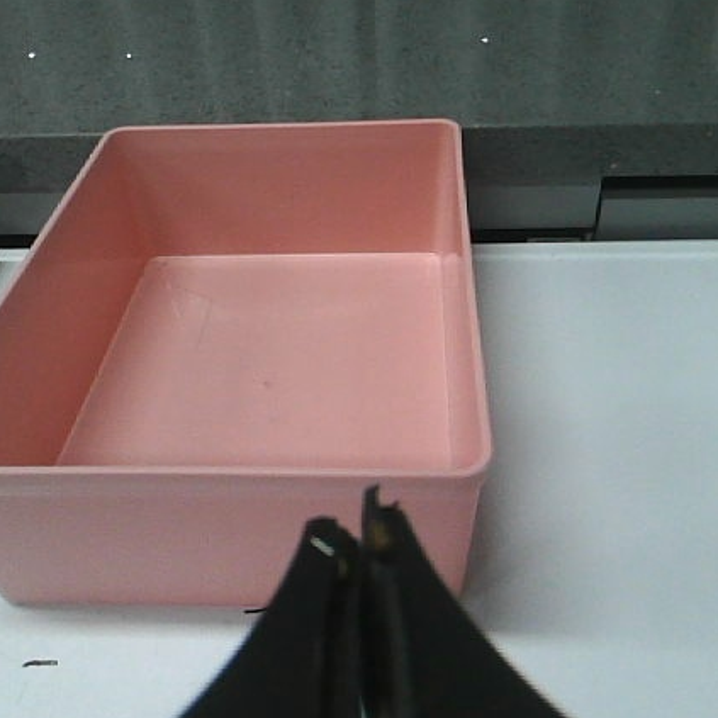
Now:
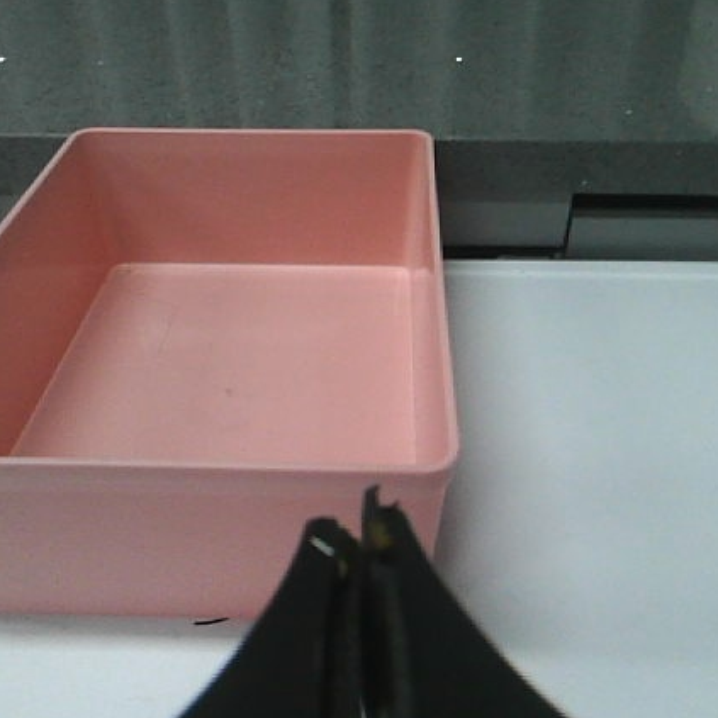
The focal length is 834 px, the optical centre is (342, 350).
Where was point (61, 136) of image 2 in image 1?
[95, 135]
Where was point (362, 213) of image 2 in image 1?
[391, 201]
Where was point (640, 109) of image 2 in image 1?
[670, 88]
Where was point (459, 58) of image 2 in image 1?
[485, 38]
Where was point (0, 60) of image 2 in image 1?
[31, 56]
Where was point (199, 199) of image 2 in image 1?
[231, 193]
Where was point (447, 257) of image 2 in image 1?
[476, 241]
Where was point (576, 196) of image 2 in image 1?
[605, 178]
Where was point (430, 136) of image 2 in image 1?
[457, 124]
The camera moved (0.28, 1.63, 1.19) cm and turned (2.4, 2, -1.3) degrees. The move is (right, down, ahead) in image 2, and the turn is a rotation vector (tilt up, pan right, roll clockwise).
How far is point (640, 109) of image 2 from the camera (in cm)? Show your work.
Same point in image 1: (670, 88)
Lens distortion: small
Corrected for the turn = (670, 88) rotated by (-2.4, -2, 1.3) degrees = (638, 136)
Disparity in y = 136 − 109 = 27 px
Pixels from centre = 136 − 350 = -214 px
Depth = (focal length × move down − pixels from centre × move ahead) ÷ disparity = (834 × 1.63 − (-214) × 1.19) ÷ 27 = (1359.42 − (-254.66)) ÷ 27 = 1614.08 ÷ 27 = 59.8 cm
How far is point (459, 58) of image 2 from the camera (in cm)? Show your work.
Same point in image 1: (485, 38)
Lens distortion: small
Corrected for the turn = (485, 38) rotated by (-2.4, -2, 1.3) degrees = (460, 82)
Disparity in y = 82 − 58 = 24 px
Pixels from centre = 82 − 350 = -268 px
Depth = (focal length × move down − pixels from centre × move ahead) ÷ disparity = (834 × 1.63 − (-268) × 1.19) ÷ 24 = (1359.42 − (-318.92)) ÷ 24 = 1678.34 ÷ 24 = 69.9 cm
